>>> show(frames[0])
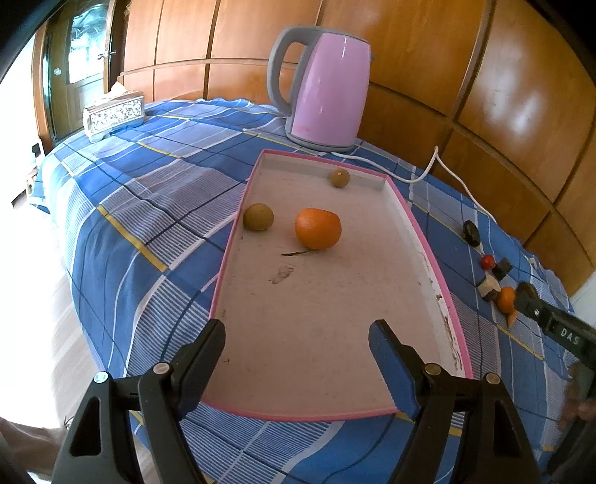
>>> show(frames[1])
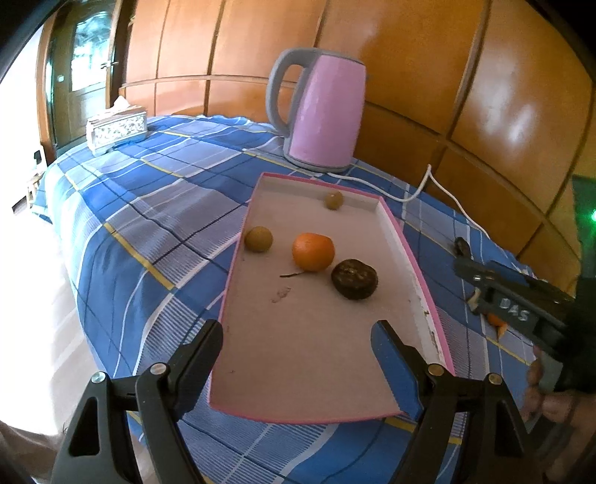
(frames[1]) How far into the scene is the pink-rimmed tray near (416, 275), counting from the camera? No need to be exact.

0.22 m.

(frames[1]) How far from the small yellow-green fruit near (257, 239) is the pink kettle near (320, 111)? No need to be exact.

0.29 m.

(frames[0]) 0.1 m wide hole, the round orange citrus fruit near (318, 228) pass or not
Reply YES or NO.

YES.

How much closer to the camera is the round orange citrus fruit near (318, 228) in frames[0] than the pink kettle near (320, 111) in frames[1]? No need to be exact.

0.16 m.

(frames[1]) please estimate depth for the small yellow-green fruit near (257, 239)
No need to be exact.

0.23 m.

